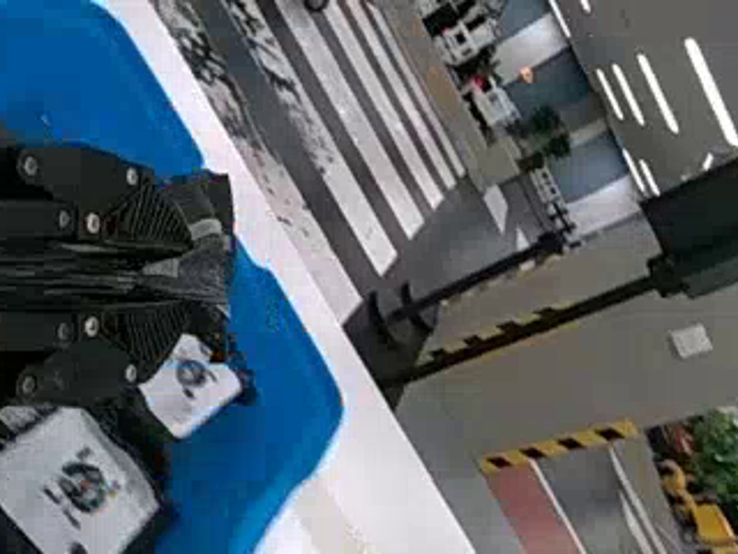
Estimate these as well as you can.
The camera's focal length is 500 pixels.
Looking at this photo, what's the depth of pixel x=35, y=107 (centimeters)? Roughly is fine.
=> 33 cm
Tell me how far into the scene pixel x=464, y=252 sits, measured from the camera. Use centimeters. Roughly is fine.
=> 451 cm
Along the viewing direction, how far away is pixel x=492, y=439 (centimeters)? Roughly is fine.
=> 260 cm
Say whether pixel x=363, y=49 sits closer to the lens than pixel x=669, y=391 does. (yes/no)
=> No
Tell me how far into the scene pixel x=363, y=206 sits, measured from the camera. Use centimeters. Roughly is fine.
=> 287 cm
